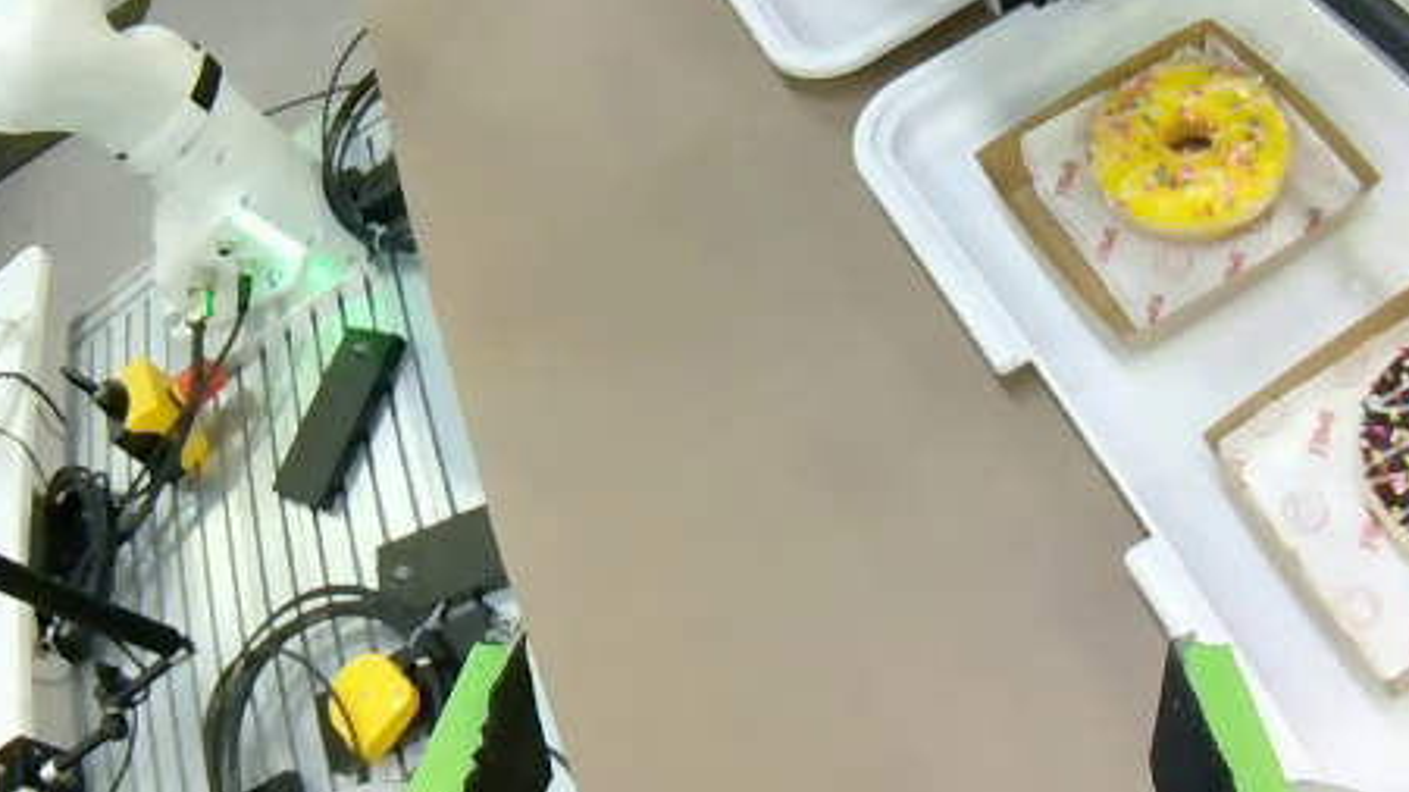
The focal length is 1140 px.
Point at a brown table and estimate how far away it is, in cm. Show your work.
Position in the image: (724, 349)
Edges: (502, 529), (983, 369)
Span in pixels = sqrt((983 - 502)**2 + (529 - 369)**2) = 507 px
True span ~ 25.3 cm
Depth = focal length * true span / span in pixels = 1140 * 25.3 / 507 = 56.9 cm
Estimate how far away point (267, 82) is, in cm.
264.2
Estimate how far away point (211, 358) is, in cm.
90.1
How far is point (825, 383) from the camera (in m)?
0.538
